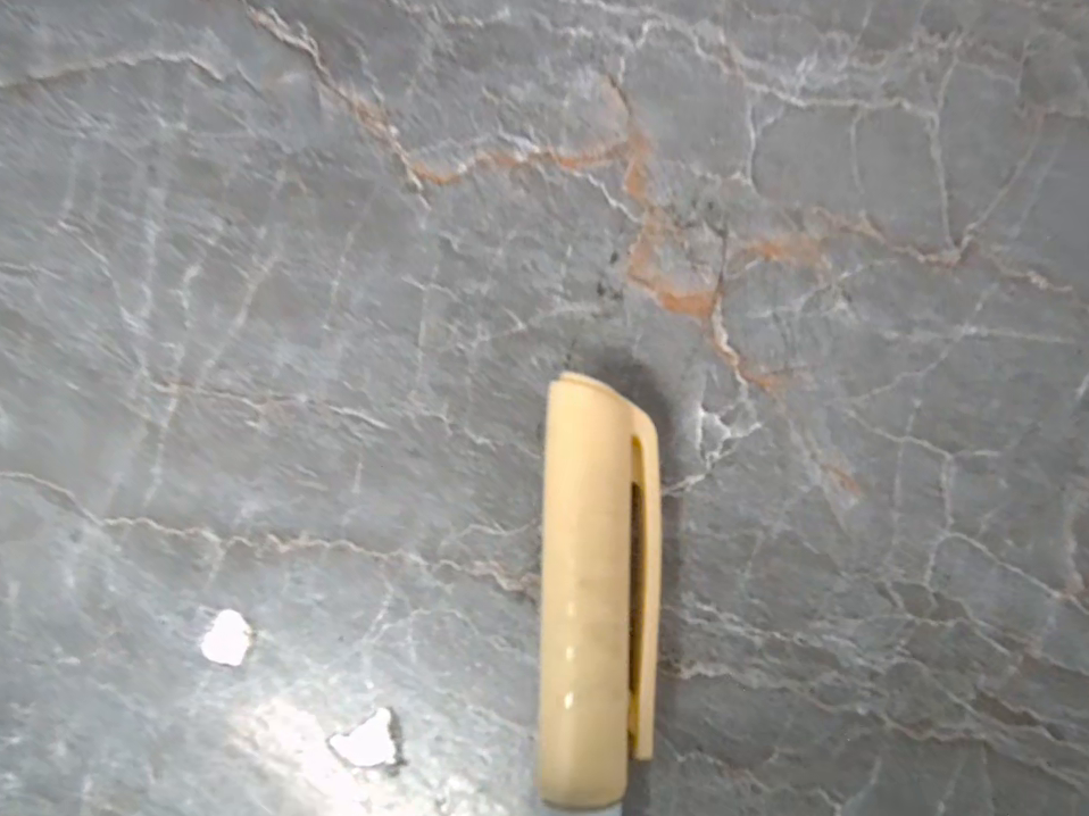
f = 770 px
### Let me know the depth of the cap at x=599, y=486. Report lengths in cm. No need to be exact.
11

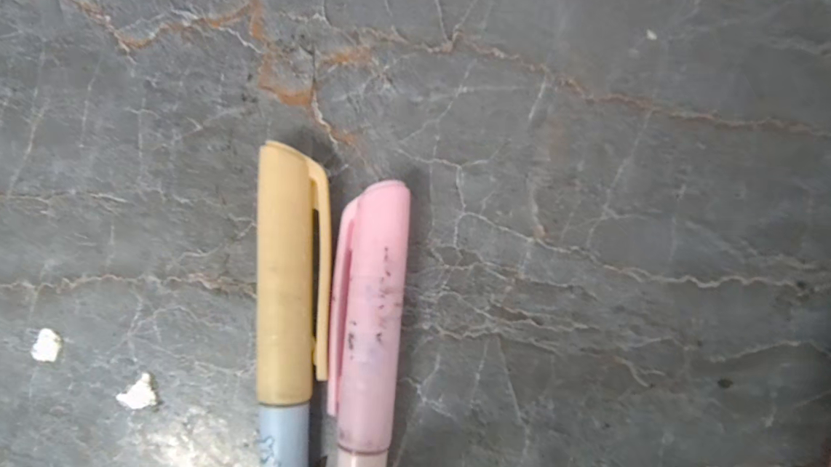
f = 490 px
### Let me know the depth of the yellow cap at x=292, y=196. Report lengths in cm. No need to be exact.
12

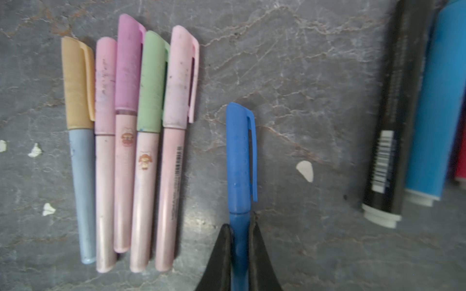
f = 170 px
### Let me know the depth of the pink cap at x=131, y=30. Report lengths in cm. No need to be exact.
10

